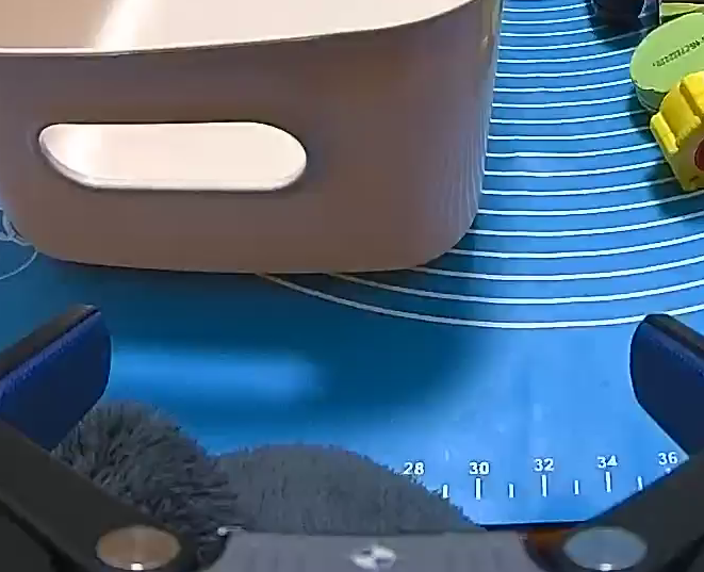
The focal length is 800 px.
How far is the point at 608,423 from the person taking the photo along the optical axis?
0.243 meters

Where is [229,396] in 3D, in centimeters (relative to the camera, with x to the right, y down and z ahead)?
(-4.1, 3.8, 26.4)

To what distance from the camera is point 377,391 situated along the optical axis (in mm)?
260

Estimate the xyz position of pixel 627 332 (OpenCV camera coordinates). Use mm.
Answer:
(93, 18, 261)

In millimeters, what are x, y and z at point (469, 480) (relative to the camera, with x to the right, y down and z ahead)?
(35, 61, 239)

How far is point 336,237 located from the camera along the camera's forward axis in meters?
0.255

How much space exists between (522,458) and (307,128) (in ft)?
0.396

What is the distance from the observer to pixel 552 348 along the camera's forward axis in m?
0.261

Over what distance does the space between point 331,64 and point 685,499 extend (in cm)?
14.4

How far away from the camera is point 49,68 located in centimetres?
19.2

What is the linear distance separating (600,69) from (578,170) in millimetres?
63

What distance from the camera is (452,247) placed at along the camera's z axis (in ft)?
0.912

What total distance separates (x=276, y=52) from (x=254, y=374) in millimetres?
122

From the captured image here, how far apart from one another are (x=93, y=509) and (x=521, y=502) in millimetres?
184

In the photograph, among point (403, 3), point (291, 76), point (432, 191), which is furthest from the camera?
point (403, 3)

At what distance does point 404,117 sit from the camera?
0.207 metres

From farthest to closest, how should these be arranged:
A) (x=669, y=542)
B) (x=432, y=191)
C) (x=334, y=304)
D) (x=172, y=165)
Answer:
(x=172, y=165) → (x=334, y=304) → (x=432, y=191) → (x=669, y=542)

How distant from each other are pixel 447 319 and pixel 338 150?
0.271ft

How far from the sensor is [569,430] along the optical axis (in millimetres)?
244

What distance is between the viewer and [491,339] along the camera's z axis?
0.266 metres

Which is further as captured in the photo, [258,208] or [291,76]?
[258,208]

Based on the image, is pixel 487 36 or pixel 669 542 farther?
pixel 487 36
